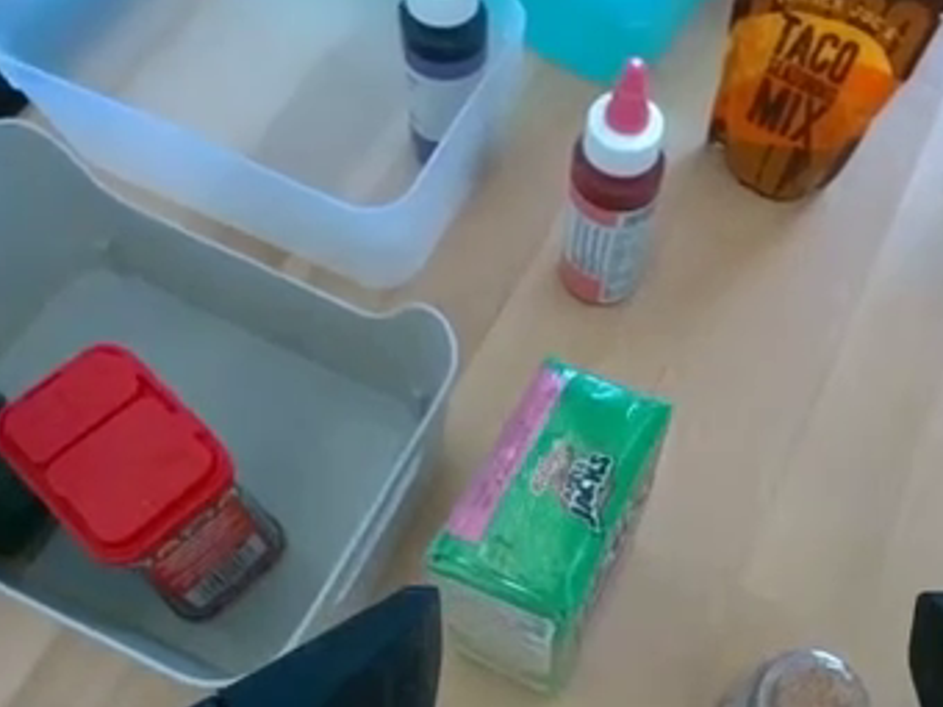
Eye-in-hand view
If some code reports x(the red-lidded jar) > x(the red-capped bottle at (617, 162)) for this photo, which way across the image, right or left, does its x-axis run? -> left
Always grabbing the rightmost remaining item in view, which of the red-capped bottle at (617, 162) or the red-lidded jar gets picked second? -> the red-lidded jar
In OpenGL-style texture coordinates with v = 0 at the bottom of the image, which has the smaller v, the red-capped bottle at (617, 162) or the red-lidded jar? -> the red-lidded jar
